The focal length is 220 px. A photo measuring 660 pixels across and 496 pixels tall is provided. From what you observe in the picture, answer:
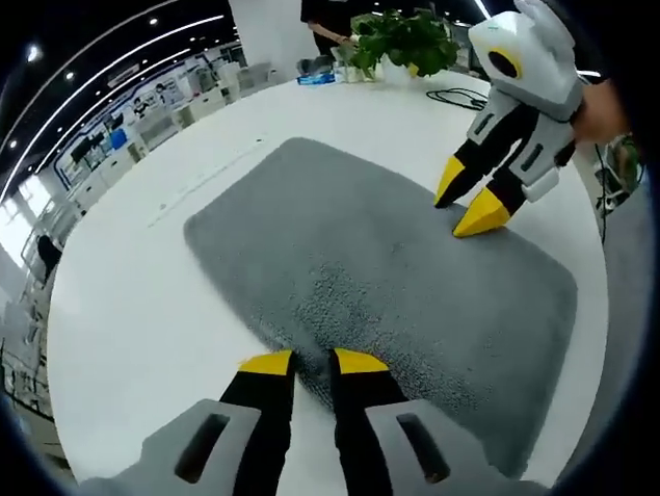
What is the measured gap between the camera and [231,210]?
0.200 metres

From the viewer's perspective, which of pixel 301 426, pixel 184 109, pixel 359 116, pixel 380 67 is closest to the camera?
pixel 301 426

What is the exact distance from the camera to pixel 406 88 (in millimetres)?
532

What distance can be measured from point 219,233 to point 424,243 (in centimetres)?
17.3

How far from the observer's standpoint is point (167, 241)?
0.218 m

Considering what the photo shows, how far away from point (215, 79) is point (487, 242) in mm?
3803

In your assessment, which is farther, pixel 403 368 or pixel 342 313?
pixel 342 313

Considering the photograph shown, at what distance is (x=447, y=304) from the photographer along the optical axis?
0.395ft

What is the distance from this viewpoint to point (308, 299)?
0.135 meters

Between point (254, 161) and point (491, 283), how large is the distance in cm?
32.3

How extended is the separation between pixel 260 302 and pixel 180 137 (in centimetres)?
75.8

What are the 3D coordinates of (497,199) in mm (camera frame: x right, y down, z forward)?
(117, -34, 119)

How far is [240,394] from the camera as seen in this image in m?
0.063

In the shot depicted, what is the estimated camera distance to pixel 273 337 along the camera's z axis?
124mm

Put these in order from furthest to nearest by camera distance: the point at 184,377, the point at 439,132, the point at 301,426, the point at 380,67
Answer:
the point at 380,67
the point at 439,132
the point at 184,377
the point at 301,426

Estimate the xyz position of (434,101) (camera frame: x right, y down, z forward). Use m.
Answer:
(0.276, -0.383, 0.434)

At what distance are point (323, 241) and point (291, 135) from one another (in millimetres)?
264

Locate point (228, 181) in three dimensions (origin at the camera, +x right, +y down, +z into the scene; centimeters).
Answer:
(-14.1, -9.3, 27.4)

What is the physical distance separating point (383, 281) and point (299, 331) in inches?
2.35

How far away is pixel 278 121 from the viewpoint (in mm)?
410

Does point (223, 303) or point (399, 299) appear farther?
point (223, 303)

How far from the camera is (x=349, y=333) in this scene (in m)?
0.118

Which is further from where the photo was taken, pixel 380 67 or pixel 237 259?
pixel 380 67
